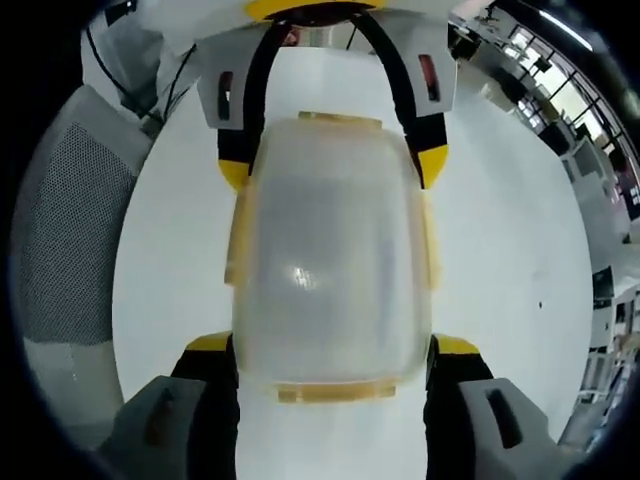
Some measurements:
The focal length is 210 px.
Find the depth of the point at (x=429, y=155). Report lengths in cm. 10.4 cm
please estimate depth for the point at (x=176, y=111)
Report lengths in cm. 21.3 cm
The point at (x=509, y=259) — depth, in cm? 21.3 cm
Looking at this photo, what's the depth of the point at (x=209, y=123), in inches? 3.4 in
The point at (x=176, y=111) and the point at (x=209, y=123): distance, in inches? 9.9 in
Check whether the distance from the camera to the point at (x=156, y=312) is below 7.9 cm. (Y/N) N
